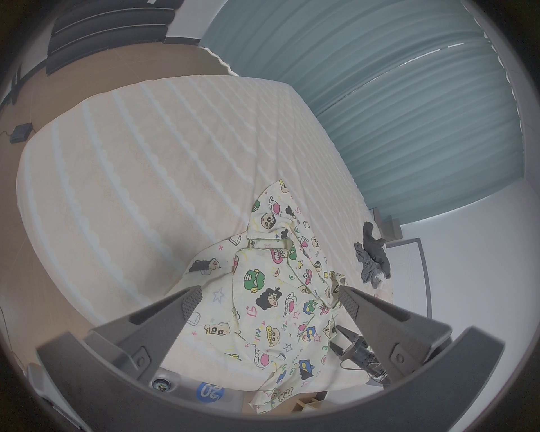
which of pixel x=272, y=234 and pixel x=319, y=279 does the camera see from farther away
pixel x=319, y=279
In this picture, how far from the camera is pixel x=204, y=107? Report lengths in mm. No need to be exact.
About 317 millimetres from the camera.
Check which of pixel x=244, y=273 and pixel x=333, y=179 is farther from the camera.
Looks like pixel x=333, y=179.
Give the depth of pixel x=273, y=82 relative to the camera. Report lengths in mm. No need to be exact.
Somewhere near 703 millimetres.
